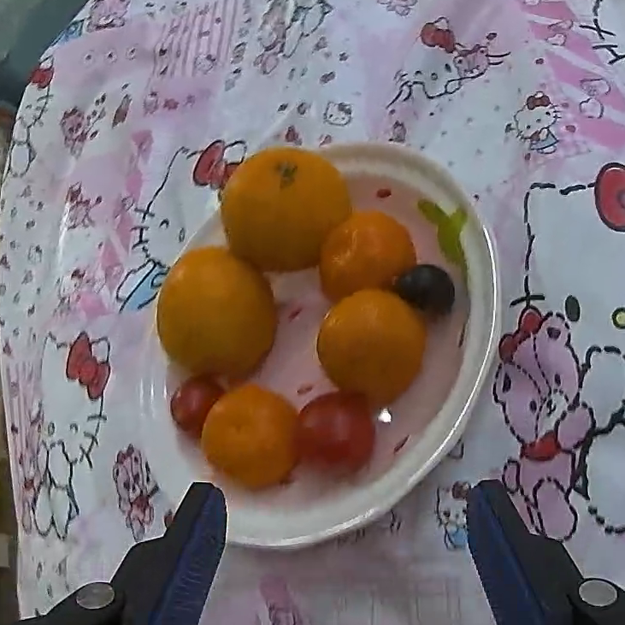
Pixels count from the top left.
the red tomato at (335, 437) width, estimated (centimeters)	3.1
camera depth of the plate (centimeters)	20.7
